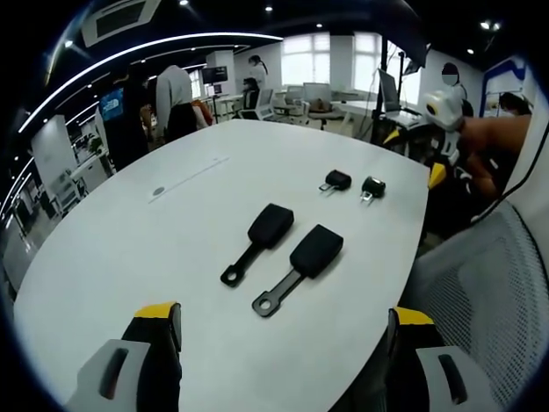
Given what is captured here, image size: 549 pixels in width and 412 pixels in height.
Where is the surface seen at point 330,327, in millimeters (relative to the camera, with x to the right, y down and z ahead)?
(65, 141, 177)

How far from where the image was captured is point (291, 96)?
11.403ft

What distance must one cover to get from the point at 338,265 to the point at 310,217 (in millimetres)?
108

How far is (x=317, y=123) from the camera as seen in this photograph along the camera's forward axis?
2.888 meters

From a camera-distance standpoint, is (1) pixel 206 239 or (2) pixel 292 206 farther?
(2) pixel 292 206

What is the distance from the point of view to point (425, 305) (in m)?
0.160

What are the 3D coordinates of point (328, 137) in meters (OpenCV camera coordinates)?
(0.213, -0.275, 0.682)

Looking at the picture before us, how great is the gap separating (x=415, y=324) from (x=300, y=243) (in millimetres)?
195

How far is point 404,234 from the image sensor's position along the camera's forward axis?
277mm

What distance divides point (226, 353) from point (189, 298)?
9.4cm

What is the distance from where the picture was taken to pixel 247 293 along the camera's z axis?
221 millimetres

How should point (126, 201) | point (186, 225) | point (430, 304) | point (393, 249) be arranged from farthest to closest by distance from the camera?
point (126, 201), point (186, 225), point (393, 249), point (430, 304)

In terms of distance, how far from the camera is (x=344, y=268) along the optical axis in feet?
0.789

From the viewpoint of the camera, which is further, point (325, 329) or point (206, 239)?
point (206, 239)

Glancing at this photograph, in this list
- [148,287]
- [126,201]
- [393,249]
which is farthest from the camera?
[126,201]

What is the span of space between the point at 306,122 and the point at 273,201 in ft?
9.614

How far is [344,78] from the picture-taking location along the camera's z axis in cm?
352.4

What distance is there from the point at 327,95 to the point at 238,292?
3651 mm

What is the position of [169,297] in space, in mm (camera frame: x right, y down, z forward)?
(-152, 127, 212)

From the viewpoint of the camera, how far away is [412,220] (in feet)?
0.992

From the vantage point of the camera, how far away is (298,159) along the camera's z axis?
1.690ft

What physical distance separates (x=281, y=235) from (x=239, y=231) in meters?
0.074

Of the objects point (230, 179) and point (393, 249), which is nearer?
point (393, 249)
